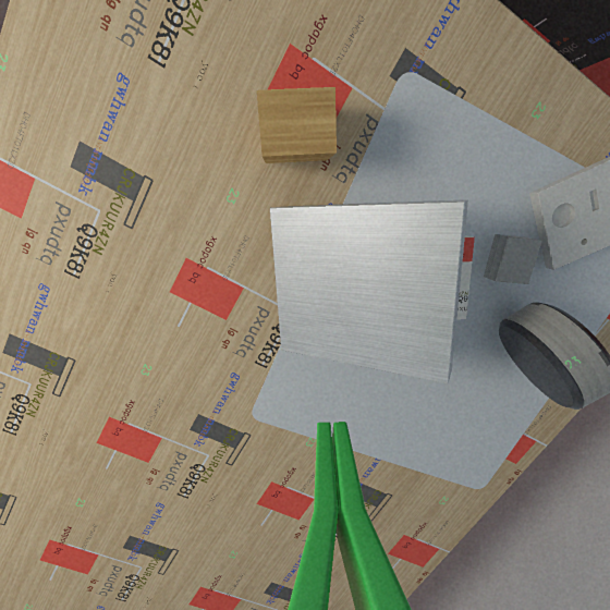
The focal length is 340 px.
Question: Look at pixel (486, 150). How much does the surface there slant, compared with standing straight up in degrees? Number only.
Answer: 90

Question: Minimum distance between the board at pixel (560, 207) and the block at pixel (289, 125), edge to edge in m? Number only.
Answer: 0.170

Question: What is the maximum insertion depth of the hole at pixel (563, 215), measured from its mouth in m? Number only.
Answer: 0.005

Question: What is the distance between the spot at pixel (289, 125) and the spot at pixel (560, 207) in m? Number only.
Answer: 0.233

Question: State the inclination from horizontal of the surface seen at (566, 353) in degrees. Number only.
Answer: 38

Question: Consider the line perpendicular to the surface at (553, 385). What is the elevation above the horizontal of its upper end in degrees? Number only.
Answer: 0

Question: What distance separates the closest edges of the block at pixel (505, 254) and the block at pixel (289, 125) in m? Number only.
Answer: 0.155

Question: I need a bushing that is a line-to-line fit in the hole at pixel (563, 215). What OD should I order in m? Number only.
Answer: 0.019

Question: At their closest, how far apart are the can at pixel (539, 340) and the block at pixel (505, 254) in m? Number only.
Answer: 0.015

